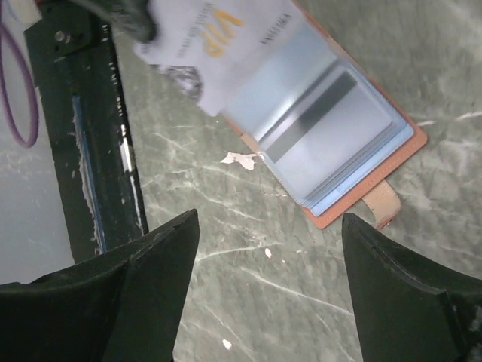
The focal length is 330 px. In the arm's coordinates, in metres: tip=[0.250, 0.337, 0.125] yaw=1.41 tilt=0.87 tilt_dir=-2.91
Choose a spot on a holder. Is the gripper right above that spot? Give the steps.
Holder: at (366, 170)
Going straight down, the gripper lands at: (330, 193)
Offset right in the image ≈ 0.026 m
Offset up in the image ≈ 0.017 m
Image right, in the arm's axes = (cos(yaw), sin(yaw)) = (cos(1.41), sin(1.41)) = (0.160, 0.987)
Image up, in the arm's axes = (-sin(yaw), cos(yaw)) = (-0.987, 0.160)
Move = offset right × image right + offset up × image up = 0.026 × (0.160, 0.987) + 0.017 × (-0.987, 0.160) = (-0.013, 0.028) m
Goal = tip + move = (0.250, 0.337) + (-0.013, 0.028) = (0.237, 0.365) m
Distance to move = √((-0.013)² + 0.028²) = 0.031 m
Lined up (within 0.02 m)? 0.031 ≥ 0.02, so no
